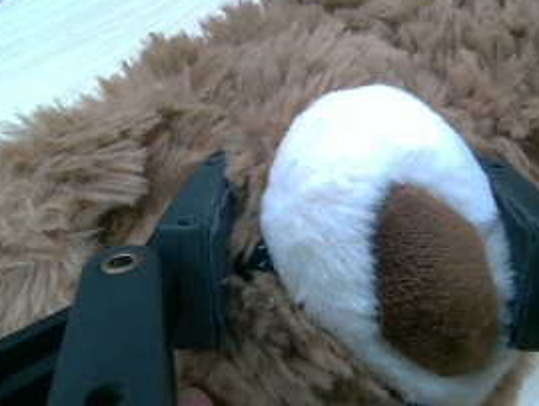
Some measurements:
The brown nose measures 21 millimetres across.
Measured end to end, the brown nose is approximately 33 millimetres.
